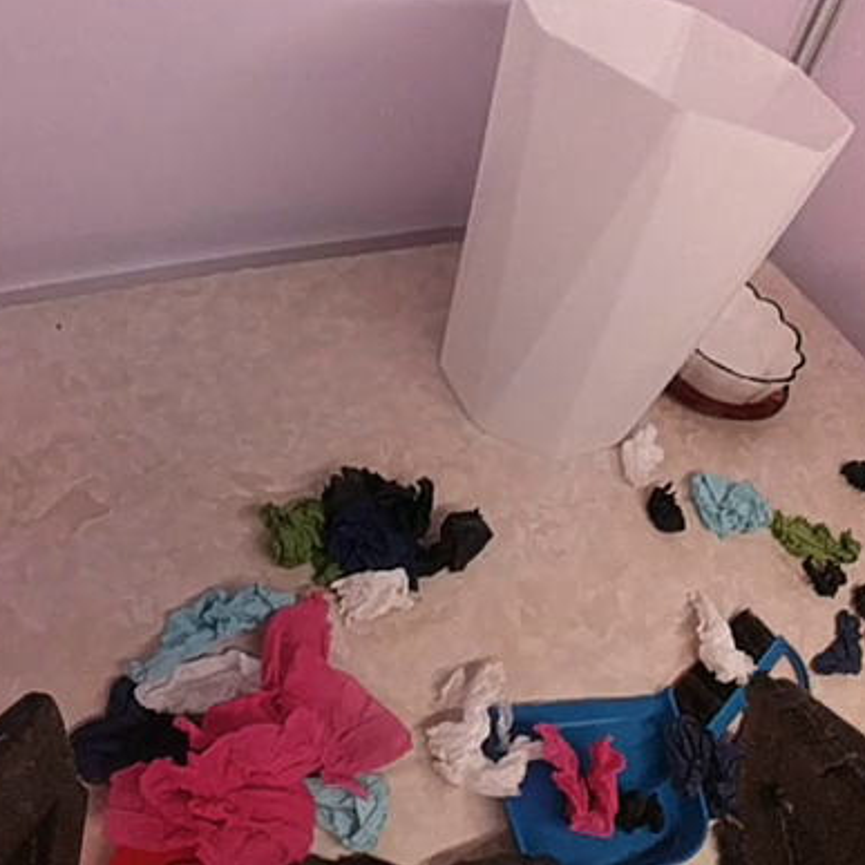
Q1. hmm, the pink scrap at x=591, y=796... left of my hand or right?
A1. right

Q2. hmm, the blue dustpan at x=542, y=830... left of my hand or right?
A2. right

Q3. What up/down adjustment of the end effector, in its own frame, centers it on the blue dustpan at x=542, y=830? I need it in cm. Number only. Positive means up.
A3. -29.6

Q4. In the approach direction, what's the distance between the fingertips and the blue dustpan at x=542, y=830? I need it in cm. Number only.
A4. 14.8

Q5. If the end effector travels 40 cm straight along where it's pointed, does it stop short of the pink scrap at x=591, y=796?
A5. No

